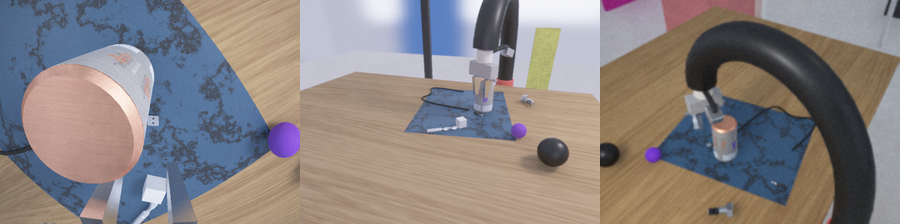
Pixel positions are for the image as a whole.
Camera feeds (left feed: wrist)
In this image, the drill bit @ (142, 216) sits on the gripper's left.
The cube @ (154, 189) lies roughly 4 inches from the fingertips.
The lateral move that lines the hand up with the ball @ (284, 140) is 6 inches to the right.
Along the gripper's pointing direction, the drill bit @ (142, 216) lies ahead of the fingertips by 3 inches.
